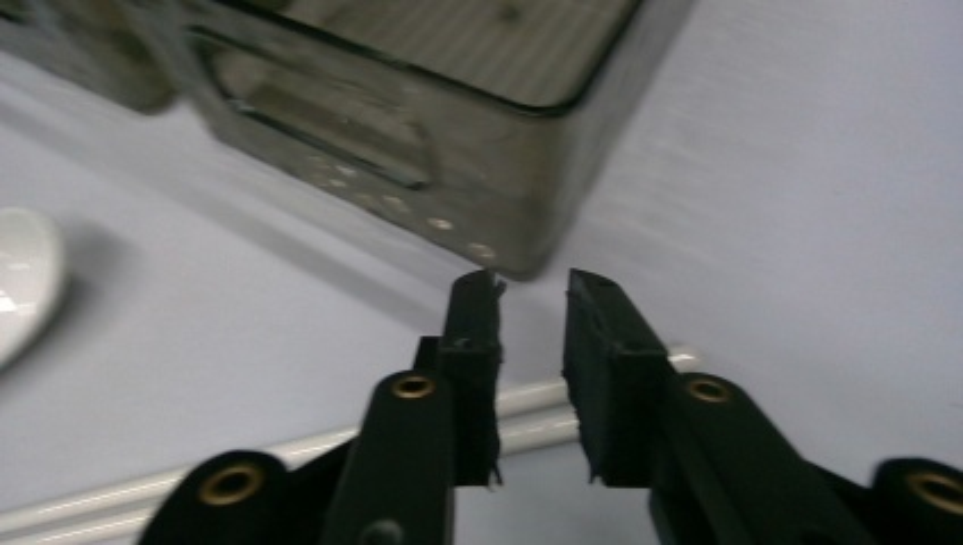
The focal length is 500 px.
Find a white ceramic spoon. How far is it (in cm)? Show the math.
Location: (30, 244)
Edge pixels: (32, 212), (32, 339)
Apparent size = 339 - 212 = 127 px
Actual size ~ 4.2 cm
Distance = focal length * actual size / apparent size = 500 * 4.2 / 127 = 16.5 cm
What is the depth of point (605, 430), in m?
0.074
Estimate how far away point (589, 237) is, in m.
0.182
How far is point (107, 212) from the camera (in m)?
0.188
